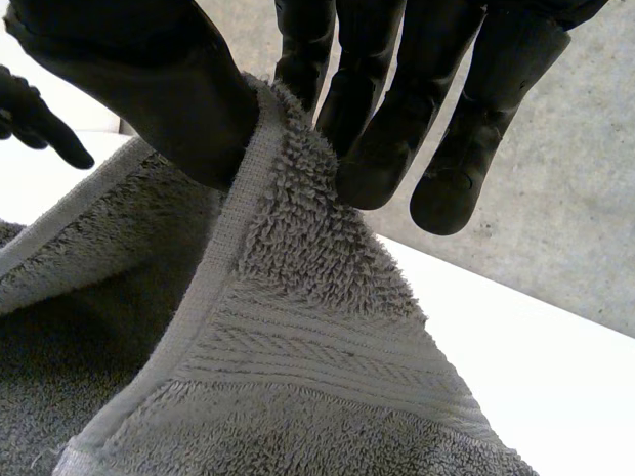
Is point (552, 133) nearer than 80 centimetres to the camera or not? Answer yes or no.
=> yes
Say how much deeper point (454, 239) sits than point (595, 79). Report lengths in cm. A rough figure will do. Answer in a sentence.
=> The distance from the camera to point (454, 239) minus the distance to point (595, 79) comes out to 12 centimetres.
Find the depth of point (540, 306). Report lengths in cm. A rough figure will do. Answer in a sentence.
=> The distance between the camera and point (540, 306) comes out to 59 centimetres.
How far does the camera sit from point (563, 195) in cm? A rough figure will do. Answer in a sentence.
=> In this image, the depth of point (563, 195) is roughly 57 centimetres.
